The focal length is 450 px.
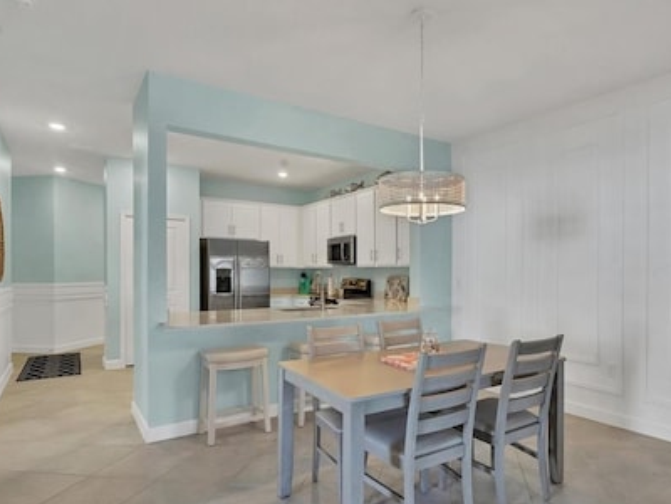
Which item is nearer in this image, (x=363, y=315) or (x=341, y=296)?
(x=363, y=315)

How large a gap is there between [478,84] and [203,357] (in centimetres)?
292

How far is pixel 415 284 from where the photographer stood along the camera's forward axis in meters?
4.79

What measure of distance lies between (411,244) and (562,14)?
109 inches

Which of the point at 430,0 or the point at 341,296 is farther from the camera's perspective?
the point at 341,296

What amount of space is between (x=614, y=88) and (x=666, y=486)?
2829 mm

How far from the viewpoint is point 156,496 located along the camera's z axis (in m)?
2.62

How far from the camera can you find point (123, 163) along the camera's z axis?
6241 millimetres

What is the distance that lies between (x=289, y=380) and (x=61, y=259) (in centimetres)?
637

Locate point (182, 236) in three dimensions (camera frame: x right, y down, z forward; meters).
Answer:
(-1.95, -0.19, 6.41)

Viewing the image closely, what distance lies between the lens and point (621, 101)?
3.26 metres

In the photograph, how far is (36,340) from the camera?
729cm

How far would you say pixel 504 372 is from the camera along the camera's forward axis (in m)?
2.21

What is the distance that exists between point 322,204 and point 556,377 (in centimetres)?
481

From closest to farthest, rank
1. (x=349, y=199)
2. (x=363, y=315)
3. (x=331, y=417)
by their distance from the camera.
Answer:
1. (x=331, y=417)
2. (x=363, y=315)
3. (x=349, y=199)

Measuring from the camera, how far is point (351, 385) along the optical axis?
205cm

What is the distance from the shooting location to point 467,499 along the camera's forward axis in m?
2.00

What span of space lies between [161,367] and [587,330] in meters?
3.35

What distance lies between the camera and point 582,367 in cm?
347

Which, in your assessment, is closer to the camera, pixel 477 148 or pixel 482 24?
pixel 482 24

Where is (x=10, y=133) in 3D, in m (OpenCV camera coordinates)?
(-3.29, -1.20, 5.42)

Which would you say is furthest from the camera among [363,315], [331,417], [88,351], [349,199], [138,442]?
[88,351]

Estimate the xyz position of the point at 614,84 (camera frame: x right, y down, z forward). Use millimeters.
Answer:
(2140, -1275, 3187)
